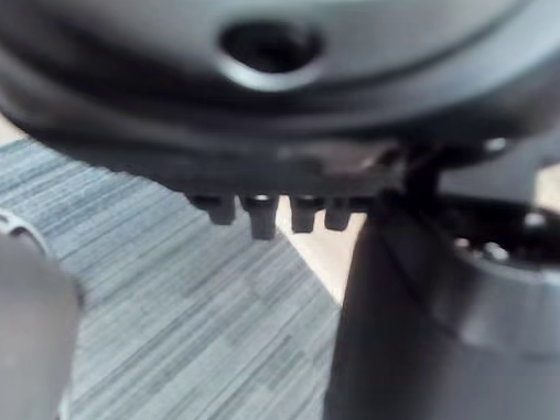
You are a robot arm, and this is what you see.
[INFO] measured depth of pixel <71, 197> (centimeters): 53.0
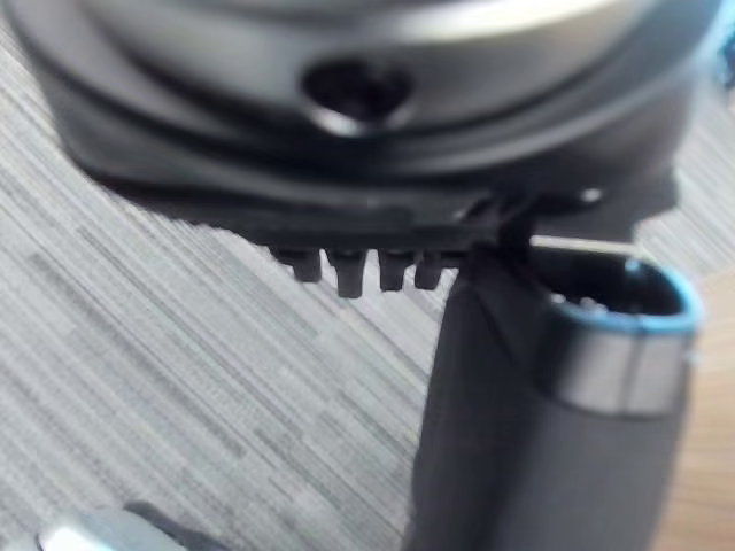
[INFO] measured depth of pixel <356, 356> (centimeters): 61.0
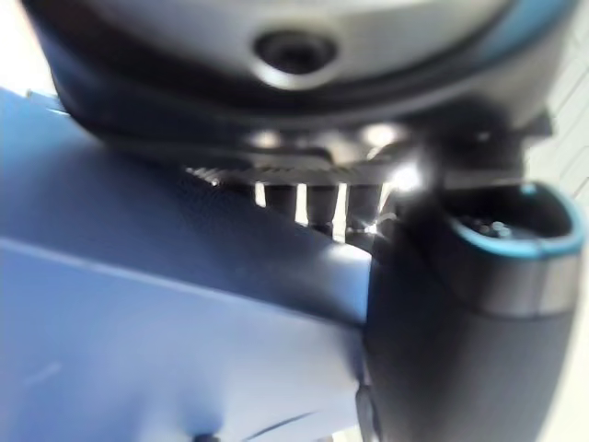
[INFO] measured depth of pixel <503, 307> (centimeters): 4.5
